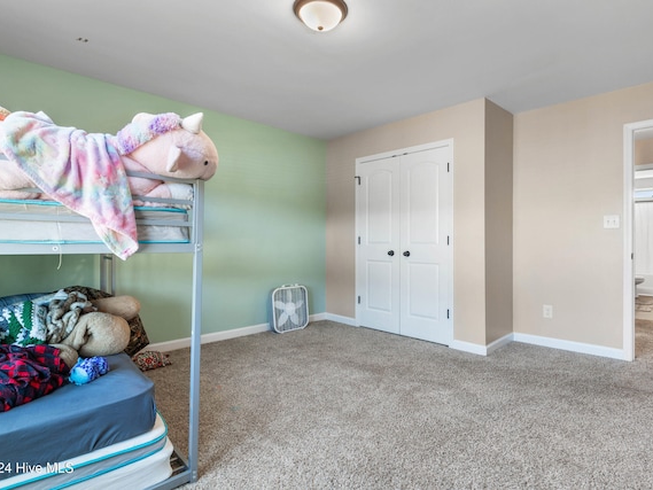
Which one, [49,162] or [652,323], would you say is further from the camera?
[652,323]

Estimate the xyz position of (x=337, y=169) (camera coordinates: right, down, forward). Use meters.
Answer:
(0.14, -0.94, 4.65)

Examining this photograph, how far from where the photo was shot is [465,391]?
8.14ft

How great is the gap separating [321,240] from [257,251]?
0.97 meters

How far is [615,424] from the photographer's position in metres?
2.01

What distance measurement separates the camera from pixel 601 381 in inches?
103

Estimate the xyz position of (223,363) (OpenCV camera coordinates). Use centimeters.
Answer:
(-84, 96, 310)

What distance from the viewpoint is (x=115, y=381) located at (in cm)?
164

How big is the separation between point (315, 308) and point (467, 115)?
2.74 m

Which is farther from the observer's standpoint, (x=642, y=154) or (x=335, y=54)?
(x=642, y=154)

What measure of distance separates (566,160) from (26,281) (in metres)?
4.48

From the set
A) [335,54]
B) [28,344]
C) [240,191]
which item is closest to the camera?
[28,344]

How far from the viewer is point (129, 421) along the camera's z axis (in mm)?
1488

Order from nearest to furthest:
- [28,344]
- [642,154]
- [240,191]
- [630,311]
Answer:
[28,344] < [630,311] < [240,191] < [642,154]

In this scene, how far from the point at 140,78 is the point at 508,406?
3.51 metres

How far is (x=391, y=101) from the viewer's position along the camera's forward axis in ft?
11.2

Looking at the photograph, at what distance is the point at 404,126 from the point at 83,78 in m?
2.86

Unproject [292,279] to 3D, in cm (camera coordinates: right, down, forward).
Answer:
(-40, 40, 444)

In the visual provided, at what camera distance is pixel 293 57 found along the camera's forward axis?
263 cm

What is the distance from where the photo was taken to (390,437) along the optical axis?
1.92m

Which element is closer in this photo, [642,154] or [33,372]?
[33,372]

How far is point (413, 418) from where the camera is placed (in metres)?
2.12

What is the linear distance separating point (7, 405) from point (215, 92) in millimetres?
2659
